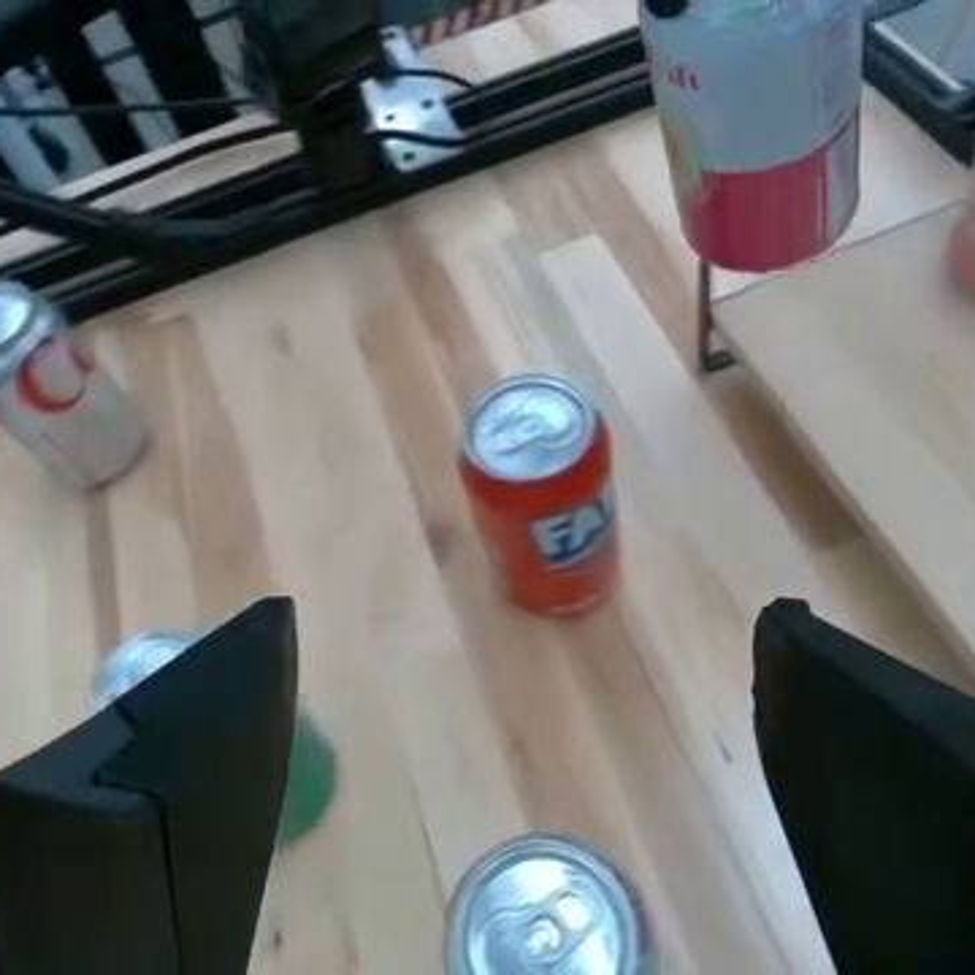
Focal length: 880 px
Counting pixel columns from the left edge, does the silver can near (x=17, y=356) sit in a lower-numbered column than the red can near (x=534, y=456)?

yes

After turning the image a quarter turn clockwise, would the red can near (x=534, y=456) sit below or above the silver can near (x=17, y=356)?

below

